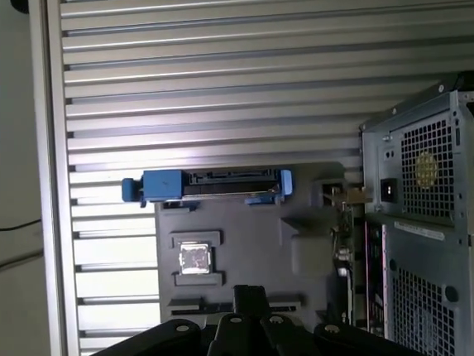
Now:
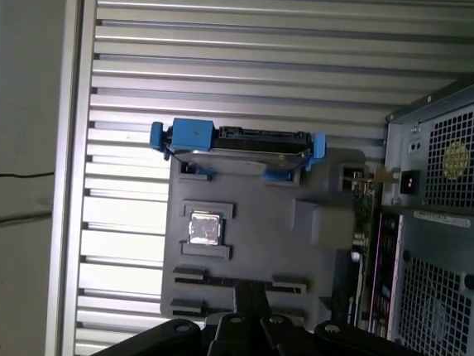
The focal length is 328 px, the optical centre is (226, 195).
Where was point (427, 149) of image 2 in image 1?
[400, 158]
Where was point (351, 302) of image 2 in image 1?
[344, 317]
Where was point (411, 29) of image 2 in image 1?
[373, 37]
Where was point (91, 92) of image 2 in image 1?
[67, 137]
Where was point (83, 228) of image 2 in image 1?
[76, 271]
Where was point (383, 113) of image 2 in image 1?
[357, 122]
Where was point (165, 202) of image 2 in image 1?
[153, 235]
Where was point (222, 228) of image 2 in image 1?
[212, 255]
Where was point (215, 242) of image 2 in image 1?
[206, 271]
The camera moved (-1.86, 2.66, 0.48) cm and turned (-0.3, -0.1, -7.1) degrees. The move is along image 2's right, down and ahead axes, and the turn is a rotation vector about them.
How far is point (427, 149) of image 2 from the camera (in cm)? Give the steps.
Match in image 1: (400, 158)
Lens distortion: small
Corrected for the turn = (400, 158) rotated by (0.3, 0.1, 7.1) degrees = (404, 178)
Parallax in y = 178 - 149 = 29 px
Pixels from centre = 178 - 195 = -17 px
Depth = (focal length · move down - pixels from centre · move ahead) / parallax = (328 · 2.66 - (-17) · 0.48) / 29 = (872.48 - (-8.16)) / 29 = 880.64 / 29 = 30.4 cm
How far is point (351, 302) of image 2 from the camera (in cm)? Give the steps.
Match in image 1: (344, 317)
Lens distortion: small
Corrected for the turn = (344, 317) rotated by (0.3, 0.1, 7.1) degrees = (329, 329)
Parallax in y = 329 - 302 = 27 px
Pixels from centre = 329 - 195 = 134 px
Depth = (focal length · move down - pixels from centre · move ahead) / parallax = (328 · 2.66 - 134 · 0.48) / 27 = (872.48 - 64.32) / 27 = 808.16 / 27 = 29.9 cm
